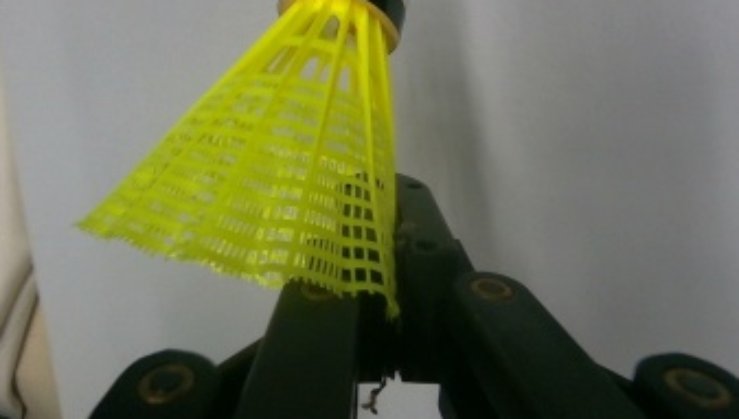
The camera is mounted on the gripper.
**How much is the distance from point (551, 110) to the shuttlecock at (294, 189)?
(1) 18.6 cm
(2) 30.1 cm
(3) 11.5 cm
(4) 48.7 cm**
(3)

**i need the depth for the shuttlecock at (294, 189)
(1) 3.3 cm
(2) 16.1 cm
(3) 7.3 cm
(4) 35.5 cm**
(3)

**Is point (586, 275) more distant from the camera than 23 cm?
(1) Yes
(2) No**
(2)

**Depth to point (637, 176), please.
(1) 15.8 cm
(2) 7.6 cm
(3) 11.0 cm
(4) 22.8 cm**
(1)

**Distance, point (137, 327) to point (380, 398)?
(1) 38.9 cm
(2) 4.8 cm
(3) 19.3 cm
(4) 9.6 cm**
(4)

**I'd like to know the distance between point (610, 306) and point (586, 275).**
1.2 cm

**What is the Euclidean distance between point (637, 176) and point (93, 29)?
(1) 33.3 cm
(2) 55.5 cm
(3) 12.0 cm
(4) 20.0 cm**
(4)

